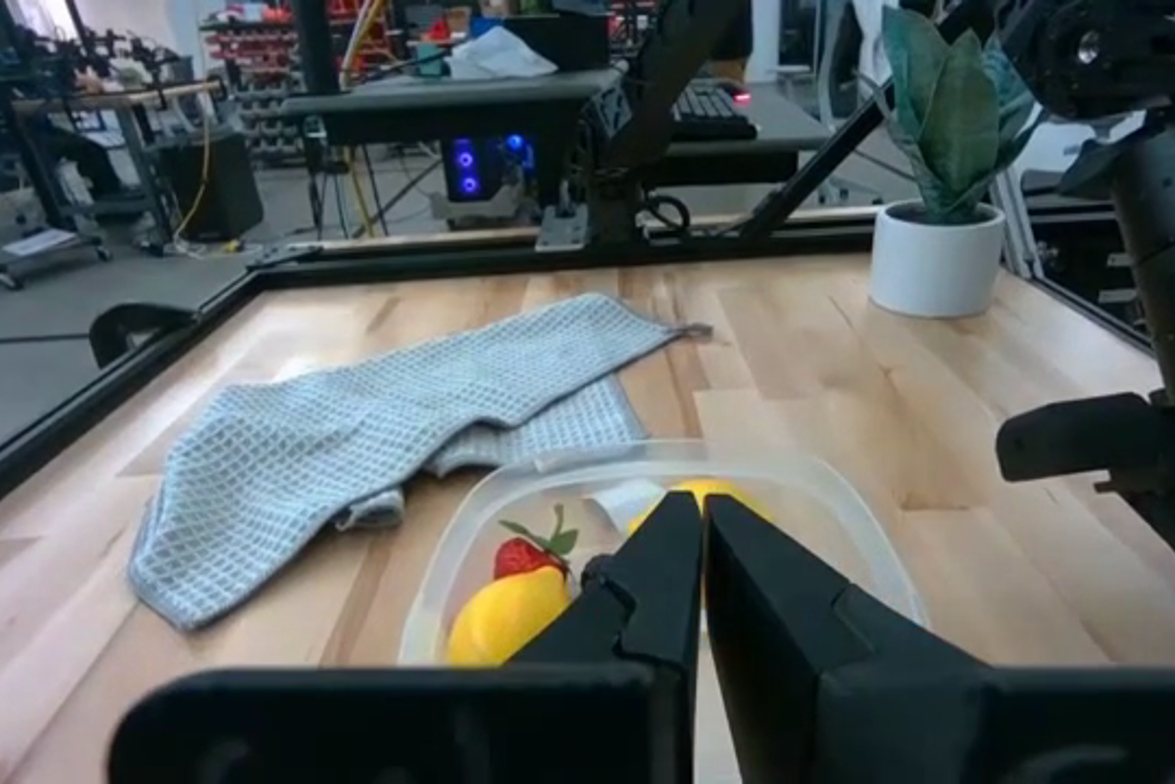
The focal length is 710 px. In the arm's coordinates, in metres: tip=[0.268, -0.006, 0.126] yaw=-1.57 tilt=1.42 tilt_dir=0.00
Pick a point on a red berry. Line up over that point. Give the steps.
Red berry: at (525, 554)
Going straight down, the gripper lands: below the image
Offset right in the image ~ -0.060 m
Offset up in the image ~ 0.134 m
Image right, in the arm's axes = (cos(yaw), sin(yaw)) = (cos(-1.57), sin(-1.57)) = (0.001, -1.000)
Image up, in the arm's axes = (-sin(yaw), cos(yaw)) = (1.000, 0.001)
Move = offset right * image right + offset up * image up = -0.060 * (0.001, -1.000) + 0.134 * (1.000, 0.001) = (0.134, 0.060) m
Target = tip + move = (0.268, -0.006) + (0.134, 0.060) = (0.402, 0.054) m
Distance to move = sqrt(0.134**2 + 0.060**2) = 0.147 m
Lined up already (within 0.02 m)? 0.147 >= 0.02, so no
